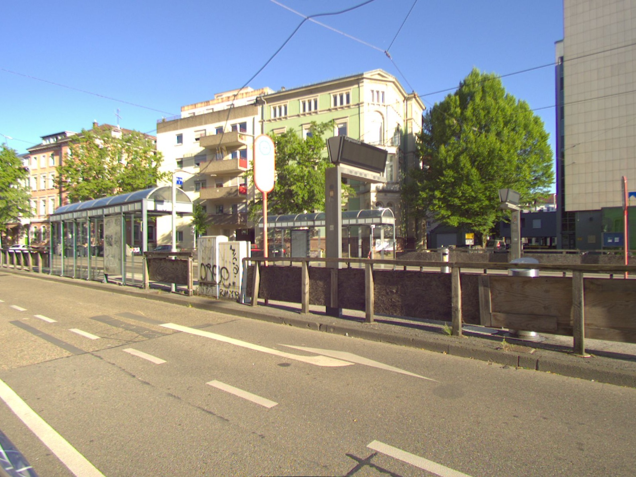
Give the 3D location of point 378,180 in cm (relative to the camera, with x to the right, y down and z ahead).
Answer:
(125, -116, 817)

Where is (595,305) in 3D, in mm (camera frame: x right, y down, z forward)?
(3164, 739, 4622)

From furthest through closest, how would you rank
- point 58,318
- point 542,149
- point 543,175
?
point 543,175
point 542,149
point 58,318

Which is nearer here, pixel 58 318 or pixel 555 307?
pixel 555 307

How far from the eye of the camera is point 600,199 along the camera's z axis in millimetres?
32869

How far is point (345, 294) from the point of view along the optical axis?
6867mm

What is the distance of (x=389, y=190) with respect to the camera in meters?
35.0

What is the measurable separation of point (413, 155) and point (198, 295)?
3351 centimetres

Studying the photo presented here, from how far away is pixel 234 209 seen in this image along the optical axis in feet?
139

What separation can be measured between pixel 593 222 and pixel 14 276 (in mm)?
40172

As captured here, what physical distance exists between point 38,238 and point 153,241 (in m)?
16.8

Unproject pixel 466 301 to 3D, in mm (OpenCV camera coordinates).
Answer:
(2040, 844, 5503)

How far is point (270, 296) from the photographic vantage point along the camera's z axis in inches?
315

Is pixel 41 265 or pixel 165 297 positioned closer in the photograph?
pixel 165 297

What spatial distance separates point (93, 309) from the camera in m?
8.80

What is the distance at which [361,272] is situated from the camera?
261 inches

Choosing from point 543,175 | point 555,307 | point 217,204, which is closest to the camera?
point 555,307

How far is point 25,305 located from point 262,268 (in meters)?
6.09

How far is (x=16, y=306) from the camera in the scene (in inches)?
366

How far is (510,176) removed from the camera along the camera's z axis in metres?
29.8

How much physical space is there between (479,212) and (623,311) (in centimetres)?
3196

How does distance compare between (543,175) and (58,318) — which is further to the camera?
(543,175)

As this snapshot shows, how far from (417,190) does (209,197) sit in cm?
2182
